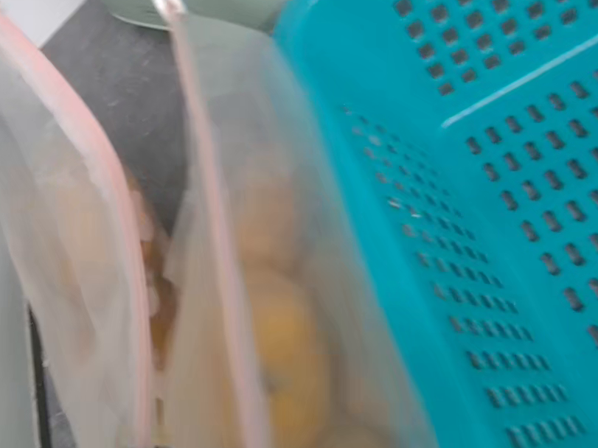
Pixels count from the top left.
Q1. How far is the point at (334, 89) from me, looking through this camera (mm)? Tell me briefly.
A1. Roughly 207 mm.

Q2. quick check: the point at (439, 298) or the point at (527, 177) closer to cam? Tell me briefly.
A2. The point at (439, 298), I think.

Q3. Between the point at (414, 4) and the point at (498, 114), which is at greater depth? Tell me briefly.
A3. Probably the point at (498, 114).

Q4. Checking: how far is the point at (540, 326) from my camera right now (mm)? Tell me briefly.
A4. Looks like 241 mm.

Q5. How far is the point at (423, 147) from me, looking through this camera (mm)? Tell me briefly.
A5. Maybe 258 mm.

